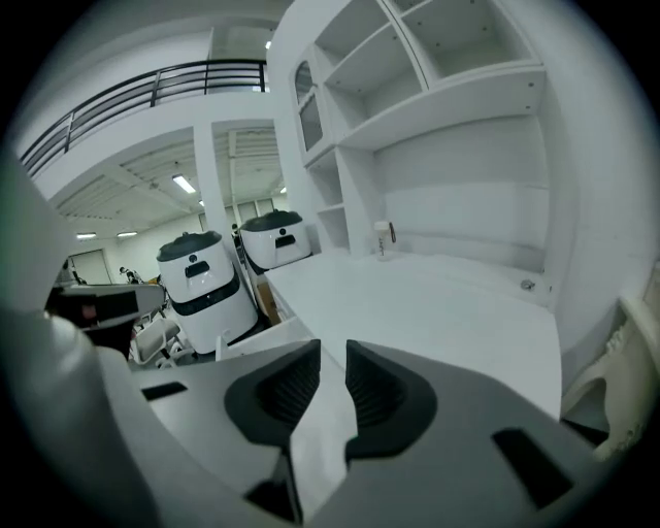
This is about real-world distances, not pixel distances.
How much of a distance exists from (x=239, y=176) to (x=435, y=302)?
5.152 meters

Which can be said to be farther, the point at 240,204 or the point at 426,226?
the point at 240,204

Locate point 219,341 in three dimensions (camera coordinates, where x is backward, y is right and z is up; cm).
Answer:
(-33.9, -30.6, -21.6)

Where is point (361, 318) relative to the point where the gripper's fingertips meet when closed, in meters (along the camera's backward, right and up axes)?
(-0.234, 0.073, -0.075)

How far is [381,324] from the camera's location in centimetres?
30.9

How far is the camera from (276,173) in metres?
4.193

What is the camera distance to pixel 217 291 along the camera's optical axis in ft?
3.194

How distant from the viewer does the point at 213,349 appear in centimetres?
96.6

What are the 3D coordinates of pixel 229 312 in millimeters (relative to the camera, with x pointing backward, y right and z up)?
(-1041, -794, -394)

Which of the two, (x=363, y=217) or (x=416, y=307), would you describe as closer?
(x=416, y=307)

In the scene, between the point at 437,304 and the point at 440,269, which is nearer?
the point at 437,304

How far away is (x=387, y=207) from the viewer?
75.8 cm

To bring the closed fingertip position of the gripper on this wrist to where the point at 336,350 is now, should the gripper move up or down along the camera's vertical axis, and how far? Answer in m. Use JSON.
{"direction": "down", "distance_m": 0.110}

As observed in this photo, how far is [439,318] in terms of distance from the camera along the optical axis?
0.920 ft

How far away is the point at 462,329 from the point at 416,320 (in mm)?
96

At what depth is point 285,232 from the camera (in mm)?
1206

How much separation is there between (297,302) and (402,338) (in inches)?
11.93

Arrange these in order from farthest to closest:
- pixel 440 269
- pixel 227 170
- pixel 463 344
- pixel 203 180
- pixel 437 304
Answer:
pixel 227 170 > pixel 203 180 > pixel 440 269 > pixel 437 304 > pixel 463 344

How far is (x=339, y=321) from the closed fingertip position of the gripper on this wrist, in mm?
250

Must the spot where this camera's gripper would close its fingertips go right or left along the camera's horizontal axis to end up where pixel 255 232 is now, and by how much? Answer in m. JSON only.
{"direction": "left", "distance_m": 0.582}

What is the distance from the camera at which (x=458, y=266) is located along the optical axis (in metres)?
0.460

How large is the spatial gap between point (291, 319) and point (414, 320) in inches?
13.48

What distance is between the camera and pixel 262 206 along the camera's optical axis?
13.916 ft

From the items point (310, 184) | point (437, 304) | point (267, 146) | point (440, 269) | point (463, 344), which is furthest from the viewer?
point (267, 146)

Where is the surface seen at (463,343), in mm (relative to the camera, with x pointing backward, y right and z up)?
(-205, 230, -144)

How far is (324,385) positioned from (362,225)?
62.9 cm

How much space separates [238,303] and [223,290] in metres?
0.172
